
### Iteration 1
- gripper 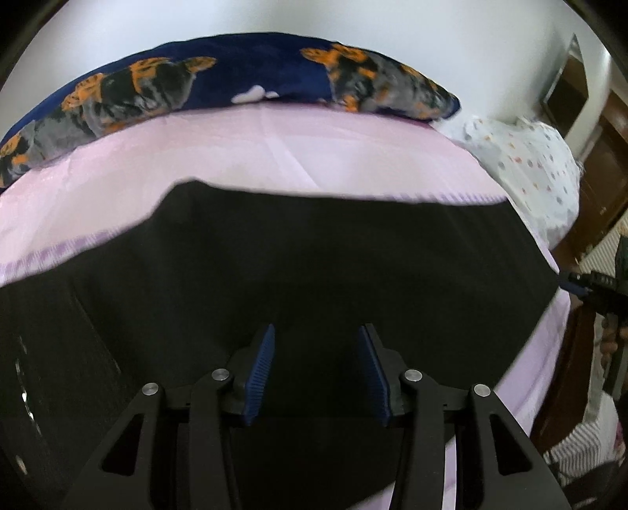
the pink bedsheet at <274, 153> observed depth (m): 0.245
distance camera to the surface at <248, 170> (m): 0.219
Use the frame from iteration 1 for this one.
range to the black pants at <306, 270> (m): 0.159
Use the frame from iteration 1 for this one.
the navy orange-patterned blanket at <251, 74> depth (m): 0.255

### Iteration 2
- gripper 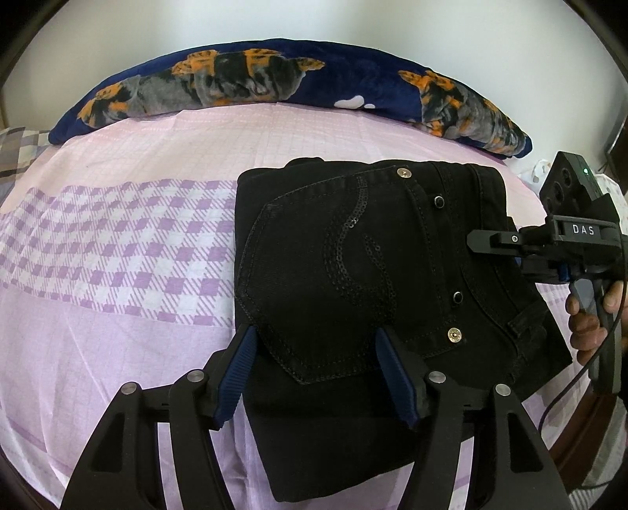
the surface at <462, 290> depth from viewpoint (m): 0.139

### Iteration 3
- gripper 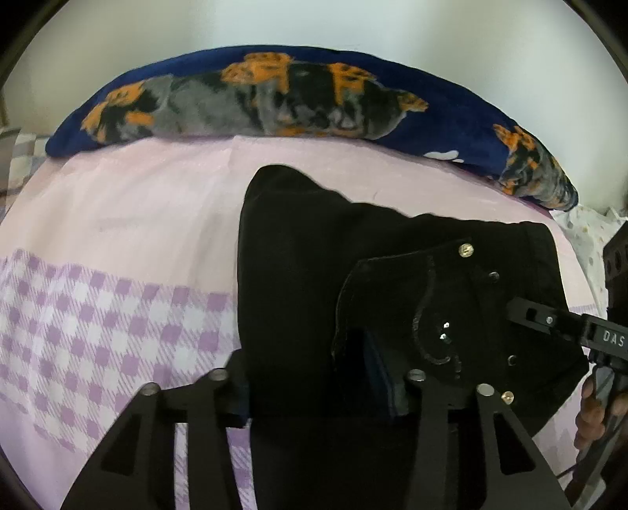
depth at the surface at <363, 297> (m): 0.119
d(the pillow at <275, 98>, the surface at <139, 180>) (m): 0.163
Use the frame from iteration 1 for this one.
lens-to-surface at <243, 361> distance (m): 0.085
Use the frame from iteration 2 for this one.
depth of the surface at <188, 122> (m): 0.266
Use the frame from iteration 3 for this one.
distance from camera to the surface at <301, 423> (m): 0.083
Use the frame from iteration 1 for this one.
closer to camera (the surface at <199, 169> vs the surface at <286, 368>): surface at <286, 368>
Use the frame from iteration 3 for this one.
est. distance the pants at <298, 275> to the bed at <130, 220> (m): 0.157
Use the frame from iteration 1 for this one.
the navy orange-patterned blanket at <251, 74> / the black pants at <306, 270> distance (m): 0.301
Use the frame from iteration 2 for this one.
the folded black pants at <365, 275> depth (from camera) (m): 0.124
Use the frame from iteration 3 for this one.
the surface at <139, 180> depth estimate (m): 0.178
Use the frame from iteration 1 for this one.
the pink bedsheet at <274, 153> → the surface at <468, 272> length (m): 0.246
